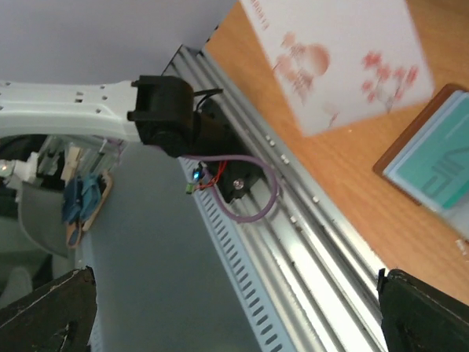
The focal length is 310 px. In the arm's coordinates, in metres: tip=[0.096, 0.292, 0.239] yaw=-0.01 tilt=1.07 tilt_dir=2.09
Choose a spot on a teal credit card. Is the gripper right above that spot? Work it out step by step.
Teal credit card: pixel (448, 162)
Where the gripper would land: (427, 300)
Error right in the image ≈ 0.042 m
Error up in the image ≈ 0.107 m
Image right, in the arm's axes = (cos(yaw), sin(yaw)) = (cos(-0.01), sin(-0.01)) = (1.000, -0.010)
Image up, in the arm's axes = (-sin(yaw), cos(yaw)) = (0.010, 1.000)
Move = error right × image right + error up × image up = 0.042 × (1.000, -0.010) + 0.107 × (0.010, 1.000) = (0.043, 0.107) m
Goal = tip + move = (0.096, 0.292) + (0.043, 0.107) = (0.139, 0.399) m
Distance to move = √(0.043² + 0.107²) = 0.115 m
Lined up (within 0.02 m)? 0.115 ≥ 0.02, so no
